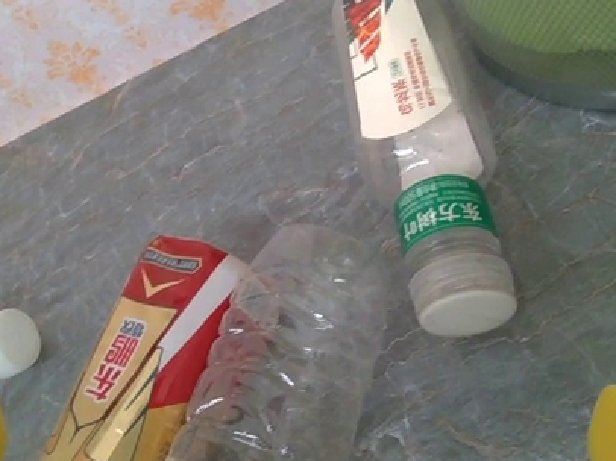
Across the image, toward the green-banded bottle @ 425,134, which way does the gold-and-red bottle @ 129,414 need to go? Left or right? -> Right.
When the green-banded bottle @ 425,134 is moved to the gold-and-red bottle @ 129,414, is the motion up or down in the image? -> Down.
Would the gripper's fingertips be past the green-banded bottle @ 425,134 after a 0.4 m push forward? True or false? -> True.
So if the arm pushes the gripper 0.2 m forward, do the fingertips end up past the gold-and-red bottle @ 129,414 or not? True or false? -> True.
